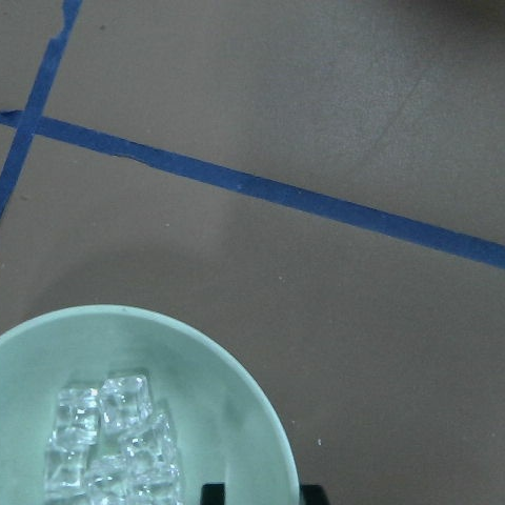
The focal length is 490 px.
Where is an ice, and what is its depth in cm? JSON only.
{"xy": [125, 402], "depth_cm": 21.4}
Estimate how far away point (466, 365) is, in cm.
20.8
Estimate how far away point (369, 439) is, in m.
0.209
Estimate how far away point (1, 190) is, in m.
0.242
